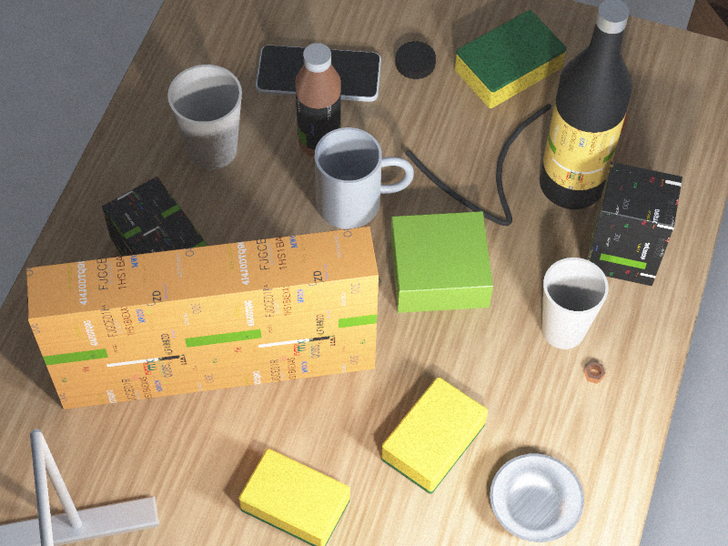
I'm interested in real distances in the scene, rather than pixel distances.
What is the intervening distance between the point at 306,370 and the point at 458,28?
1.677ft

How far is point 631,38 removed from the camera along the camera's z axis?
1785 millimetres

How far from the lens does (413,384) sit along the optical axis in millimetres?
1546

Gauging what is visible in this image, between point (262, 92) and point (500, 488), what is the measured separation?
1.866ft

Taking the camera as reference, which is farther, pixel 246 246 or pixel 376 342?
pixel 376 342

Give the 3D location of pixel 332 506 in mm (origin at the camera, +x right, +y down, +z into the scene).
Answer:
(-31, 232, 1439)

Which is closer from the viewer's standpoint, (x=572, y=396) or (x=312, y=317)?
(x=312, y=317)

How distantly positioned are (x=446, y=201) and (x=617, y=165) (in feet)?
0.711

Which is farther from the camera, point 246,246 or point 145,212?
point 145,212

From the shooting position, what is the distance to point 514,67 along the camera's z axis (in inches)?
67.41

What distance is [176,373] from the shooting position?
58.80 inches

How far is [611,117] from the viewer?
1.512m

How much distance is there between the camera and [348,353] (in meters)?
1.513

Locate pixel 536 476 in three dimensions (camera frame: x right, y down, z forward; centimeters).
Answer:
(17.7, 20.8, 148.5)

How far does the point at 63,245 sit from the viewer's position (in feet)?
5.339

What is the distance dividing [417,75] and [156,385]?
0.508 meters

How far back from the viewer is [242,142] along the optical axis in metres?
1.700
